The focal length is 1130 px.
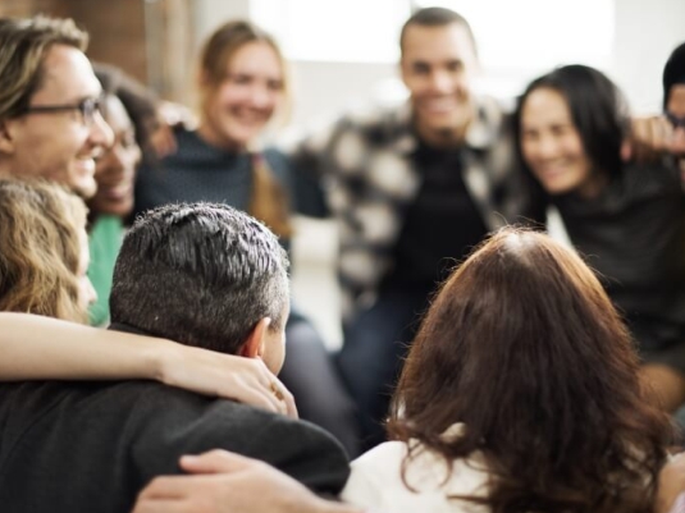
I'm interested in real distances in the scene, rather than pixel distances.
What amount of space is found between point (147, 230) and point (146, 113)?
1668mm

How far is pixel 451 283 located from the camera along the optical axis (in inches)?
60.3

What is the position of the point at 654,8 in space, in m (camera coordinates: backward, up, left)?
(-4.54, 1.00, -1.26)

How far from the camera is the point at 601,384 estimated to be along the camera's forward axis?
4.75 feet

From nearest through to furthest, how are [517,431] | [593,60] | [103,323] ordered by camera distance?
[517,431]
[103,323]
[593,60]

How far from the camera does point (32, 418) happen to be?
149cm

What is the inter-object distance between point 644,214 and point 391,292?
0.78 m

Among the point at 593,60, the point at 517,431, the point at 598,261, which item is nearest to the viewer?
the point at 517,431

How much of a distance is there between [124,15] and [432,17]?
2488 mm

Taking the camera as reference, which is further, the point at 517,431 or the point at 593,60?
the point at 593,60

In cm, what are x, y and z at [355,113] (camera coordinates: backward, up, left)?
(-342, 43, -4)

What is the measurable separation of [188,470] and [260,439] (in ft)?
0.33

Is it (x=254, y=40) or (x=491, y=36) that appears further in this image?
(x=491, y=36)

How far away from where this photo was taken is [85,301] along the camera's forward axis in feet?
6.28

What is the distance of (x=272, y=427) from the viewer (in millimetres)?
1461

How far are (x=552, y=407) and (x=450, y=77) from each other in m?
1.87

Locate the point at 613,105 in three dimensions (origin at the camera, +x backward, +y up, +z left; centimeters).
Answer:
(-293, 39, -71)

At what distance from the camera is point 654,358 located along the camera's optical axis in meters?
2.83

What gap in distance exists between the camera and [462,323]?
1478mm

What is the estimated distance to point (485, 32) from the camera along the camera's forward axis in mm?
5133

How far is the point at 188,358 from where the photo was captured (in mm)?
1495

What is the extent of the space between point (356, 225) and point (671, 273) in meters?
0.92

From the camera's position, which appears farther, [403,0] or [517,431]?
[403,0]
